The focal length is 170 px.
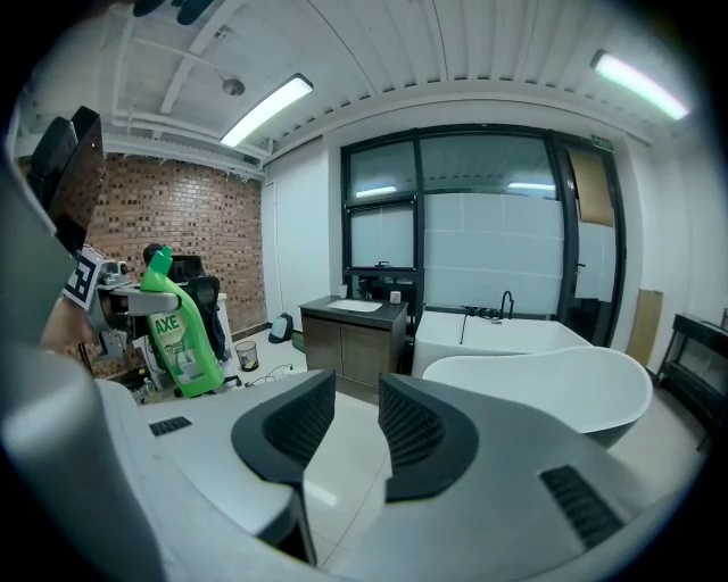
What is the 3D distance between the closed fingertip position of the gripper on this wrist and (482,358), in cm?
114.4

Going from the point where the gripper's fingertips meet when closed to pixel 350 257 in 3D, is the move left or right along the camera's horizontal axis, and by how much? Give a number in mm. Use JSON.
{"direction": "left", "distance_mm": 112}

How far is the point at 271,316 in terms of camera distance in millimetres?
2543

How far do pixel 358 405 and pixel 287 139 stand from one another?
119.55 inches

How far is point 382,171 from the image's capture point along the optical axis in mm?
1779

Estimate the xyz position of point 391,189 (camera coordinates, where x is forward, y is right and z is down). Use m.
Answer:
(1.772, 0.352, -1.135)

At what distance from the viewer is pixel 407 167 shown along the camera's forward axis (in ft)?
5.42

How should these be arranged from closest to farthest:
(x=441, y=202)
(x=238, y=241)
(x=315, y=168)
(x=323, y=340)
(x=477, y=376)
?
(x=477, y=376), (x=323, y=340), (x=441, y=202), (x=315, y=168), (x=238, y=241)

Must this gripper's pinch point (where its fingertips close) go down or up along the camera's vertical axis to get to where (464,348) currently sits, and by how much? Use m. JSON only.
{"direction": "down", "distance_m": 0.320}

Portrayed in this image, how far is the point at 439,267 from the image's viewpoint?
1.70 m

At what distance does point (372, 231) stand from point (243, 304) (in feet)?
6.71

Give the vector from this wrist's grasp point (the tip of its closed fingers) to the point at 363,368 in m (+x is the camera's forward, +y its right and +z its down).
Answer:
(1.054, 0.027, 0.506)

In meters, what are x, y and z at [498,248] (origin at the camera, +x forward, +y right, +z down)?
(1.408, 1.354, -0.408)

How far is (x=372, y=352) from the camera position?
1.11 meters

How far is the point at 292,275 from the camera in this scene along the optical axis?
2.16m

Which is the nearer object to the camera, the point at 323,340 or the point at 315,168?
the point at 323,340

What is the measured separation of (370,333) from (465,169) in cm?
184.8

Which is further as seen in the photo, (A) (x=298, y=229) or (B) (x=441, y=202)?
(A) (x=298, y=229)

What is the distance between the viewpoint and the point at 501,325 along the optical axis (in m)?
1.36

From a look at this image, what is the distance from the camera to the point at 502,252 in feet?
4.60

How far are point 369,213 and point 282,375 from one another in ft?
6.47

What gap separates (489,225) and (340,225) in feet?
5.29

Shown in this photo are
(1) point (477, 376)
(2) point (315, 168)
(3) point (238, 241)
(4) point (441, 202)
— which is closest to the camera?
(1) point (477, 376)

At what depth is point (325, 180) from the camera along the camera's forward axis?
170.5 centimetres

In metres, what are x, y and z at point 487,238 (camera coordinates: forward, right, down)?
(1.441, 1.245, -0.509)

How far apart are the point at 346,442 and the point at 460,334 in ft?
4.42

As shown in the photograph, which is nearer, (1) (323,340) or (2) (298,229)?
(1) (323,340)
